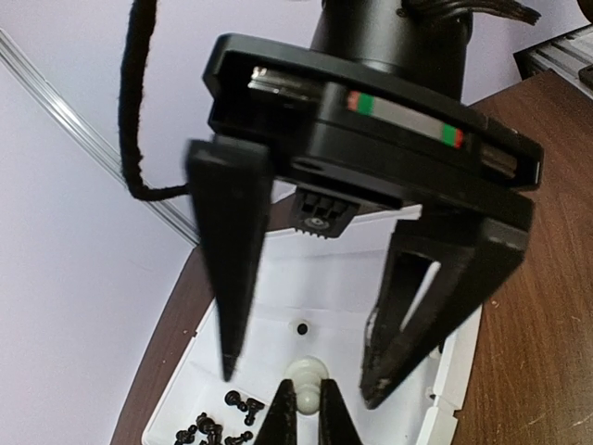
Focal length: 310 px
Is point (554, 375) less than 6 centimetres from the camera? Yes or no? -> no
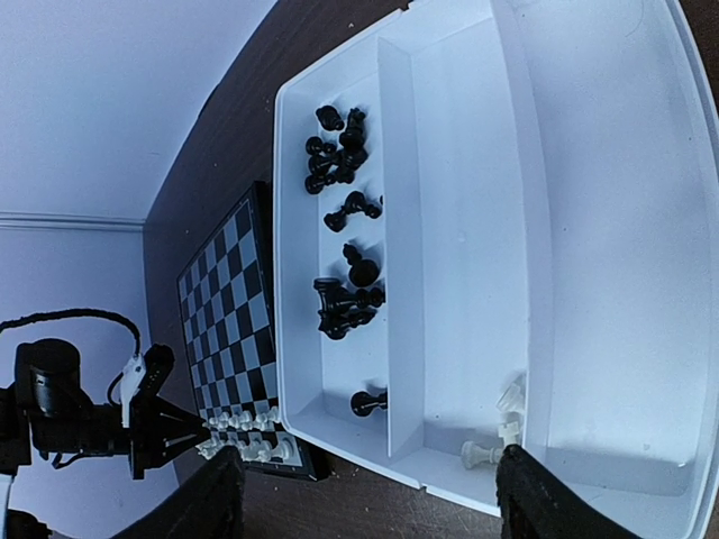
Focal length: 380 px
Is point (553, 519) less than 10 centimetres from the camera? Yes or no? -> yes
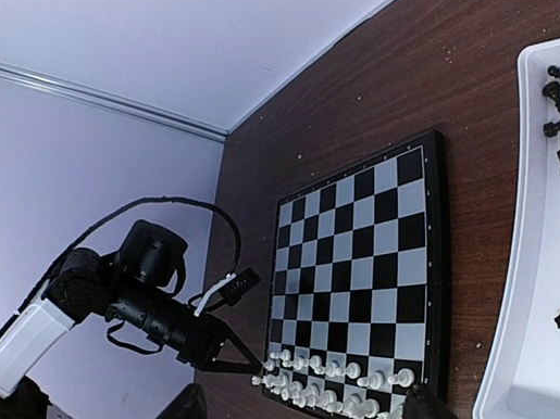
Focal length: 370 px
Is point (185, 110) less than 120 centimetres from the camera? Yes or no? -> yes
